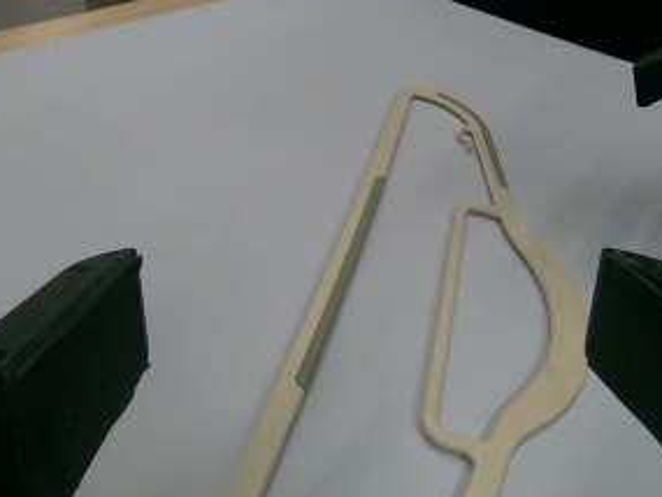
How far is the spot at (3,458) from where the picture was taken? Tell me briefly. Along the camera's viewing axis, the spot at (3,458) is 6.0 centimeters out.
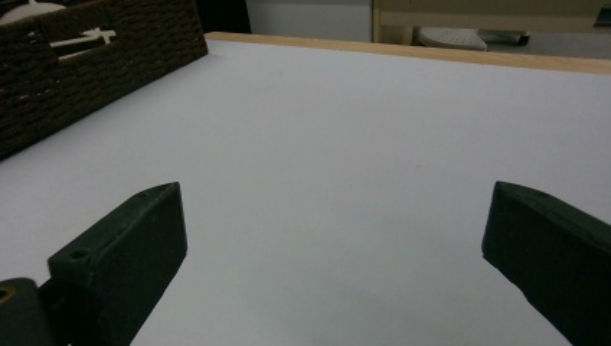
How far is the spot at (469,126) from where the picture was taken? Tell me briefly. Along the camera's viewing axis, the spot at (469,126) is 29.7 centimeters out.
